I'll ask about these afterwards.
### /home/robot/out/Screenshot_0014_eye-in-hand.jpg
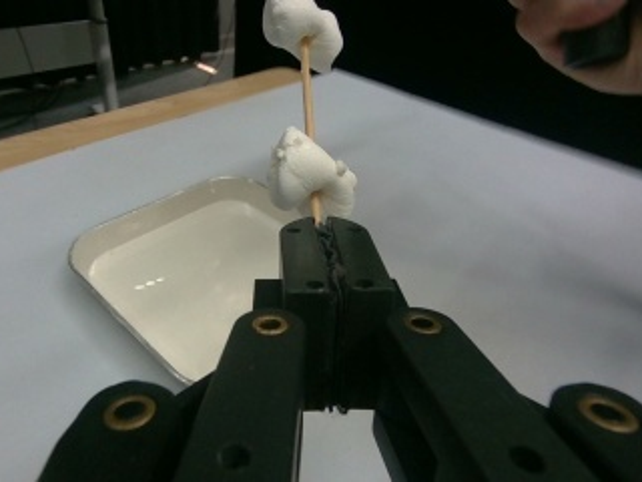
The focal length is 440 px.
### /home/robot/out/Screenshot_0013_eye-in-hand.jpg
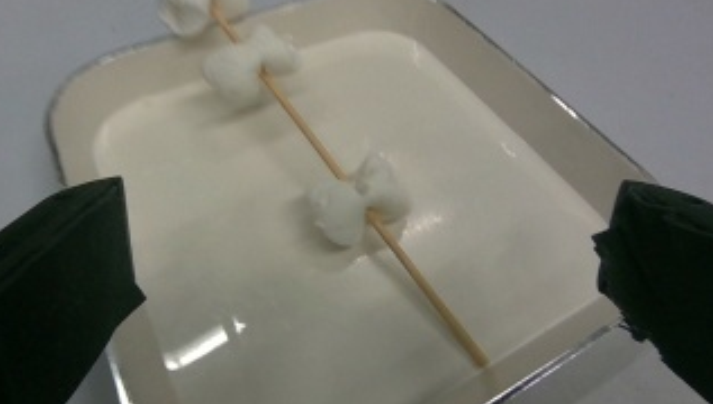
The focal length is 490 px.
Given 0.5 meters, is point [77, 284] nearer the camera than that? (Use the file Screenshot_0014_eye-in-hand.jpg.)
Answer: Yes.
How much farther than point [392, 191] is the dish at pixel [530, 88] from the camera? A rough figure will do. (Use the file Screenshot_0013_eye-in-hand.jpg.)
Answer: 0.02 meters.
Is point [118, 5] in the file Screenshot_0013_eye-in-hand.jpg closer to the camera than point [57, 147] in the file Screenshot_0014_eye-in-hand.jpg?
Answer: Yes.
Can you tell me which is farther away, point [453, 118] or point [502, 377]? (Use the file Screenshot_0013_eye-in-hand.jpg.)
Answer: Point [453, 118].
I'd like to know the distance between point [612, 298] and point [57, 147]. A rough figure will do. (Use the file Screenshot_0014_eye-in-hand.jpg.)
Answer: 0.49 meters.
